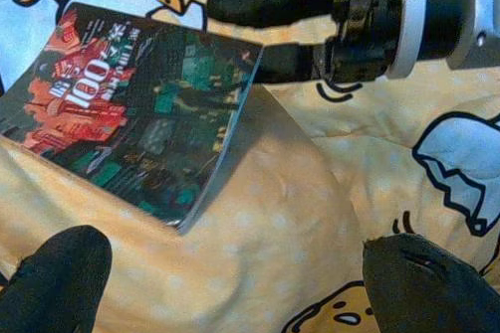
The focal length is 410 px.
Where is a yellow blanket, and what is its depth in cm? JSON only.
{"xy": [242, 311], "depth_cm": 29.7}
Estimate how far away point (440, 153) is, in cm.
36.9
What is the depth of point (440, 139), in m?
0.37
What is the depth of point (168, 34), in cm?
32.2
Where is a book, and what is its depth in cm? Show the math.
Position in the image: (129, 99)
Endpoints: (81, 177), (163, 23)
Size in pixels = √((163 - 81)² + (177 - 23)²) = 174 px
Physical size ≈ 14.3 cm
Depth = focal length × physical size / size in pixels = 410 × 14.3 / 174 = 33.7 cm
